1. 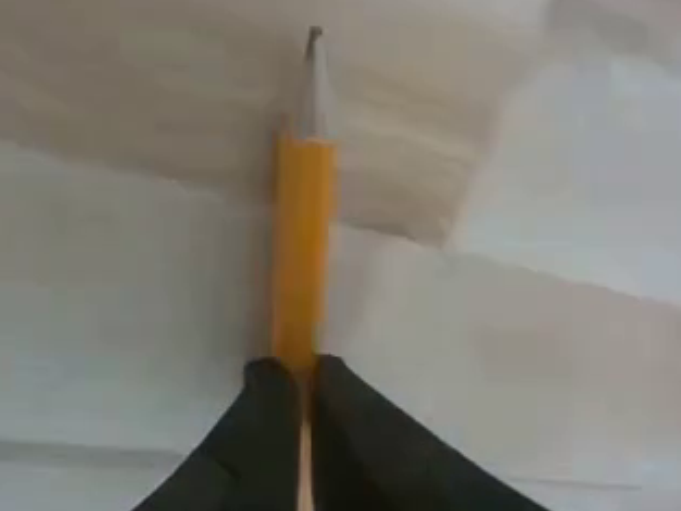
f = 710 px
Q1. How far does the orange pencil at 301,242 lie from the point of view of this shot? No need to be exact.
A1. 107mm

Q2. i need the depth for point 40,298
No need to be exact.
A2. 95mm

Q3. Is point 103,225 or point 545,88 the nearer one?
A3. point 103,225

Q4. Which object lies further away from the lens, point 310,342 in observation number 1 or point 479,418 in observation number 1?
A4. point 479,418 in observation number 1

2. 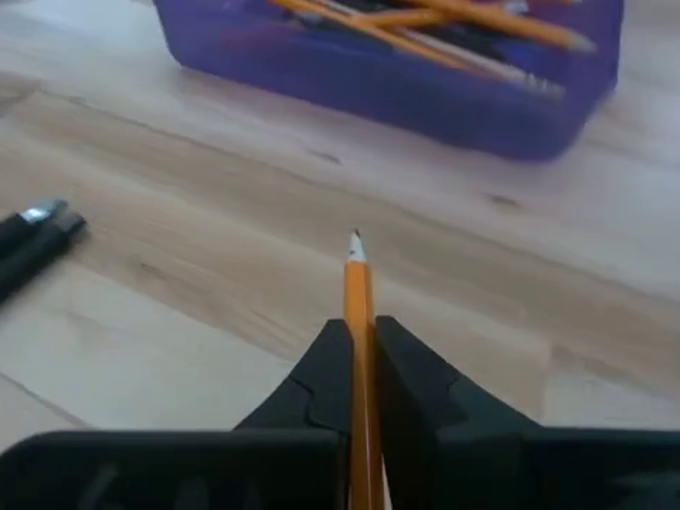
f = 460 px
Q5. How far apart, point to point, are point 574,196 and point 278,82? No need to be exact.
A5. 145mm

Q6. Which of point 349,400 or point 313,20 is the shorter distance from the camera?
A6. point 349,400

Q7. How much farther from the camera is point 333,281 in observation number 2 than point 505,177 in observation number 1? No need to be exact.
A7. 42mm

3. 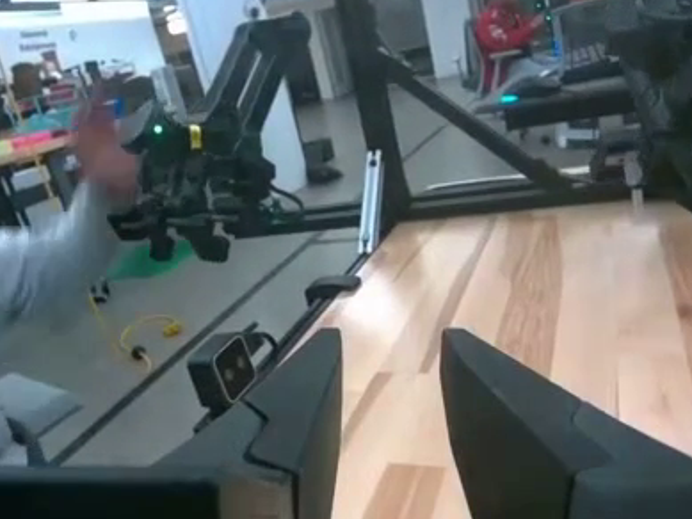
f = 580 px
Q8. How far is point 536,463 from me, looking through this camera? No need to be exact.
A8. 68mm

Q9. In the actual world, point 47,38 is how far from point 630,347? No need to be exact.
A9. 4875mm

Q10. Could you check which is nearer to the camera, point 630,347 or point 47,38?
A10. point 630,347

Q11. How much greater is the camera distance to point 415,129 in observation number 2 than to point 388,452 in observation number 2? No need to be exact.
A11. 138mm

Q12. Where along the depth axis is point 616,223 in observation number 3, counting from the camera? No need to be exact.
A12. 632mm

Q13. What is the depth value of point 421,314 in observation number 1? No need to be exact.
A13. 128mm

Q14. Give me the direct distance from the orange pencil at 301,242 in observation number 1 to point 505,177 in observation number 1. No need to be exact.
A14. 40mm

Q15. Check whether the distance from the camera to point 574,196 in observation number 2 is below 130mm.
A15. no

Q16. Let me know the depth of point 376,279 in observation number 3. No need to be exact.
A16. 644mm

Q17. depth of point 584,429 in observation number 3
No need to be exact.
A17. 68mm

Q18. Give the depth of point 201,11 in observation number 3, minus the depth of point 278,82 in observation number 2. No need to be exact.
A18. 2828mm

